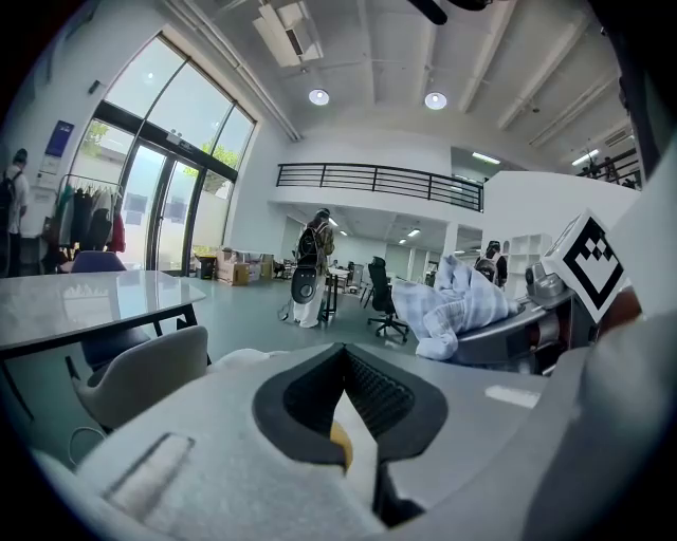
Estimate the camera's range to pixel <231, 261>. 302.9 centimetres
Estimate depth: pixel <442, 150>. 339.6 centimetres
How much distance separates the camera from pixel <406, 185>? 365.9 centimetres
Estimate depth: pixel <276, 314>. 216.3 centimetres
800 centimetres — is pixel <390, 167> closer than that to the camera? yep
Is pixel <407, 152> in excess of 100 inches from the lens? yep
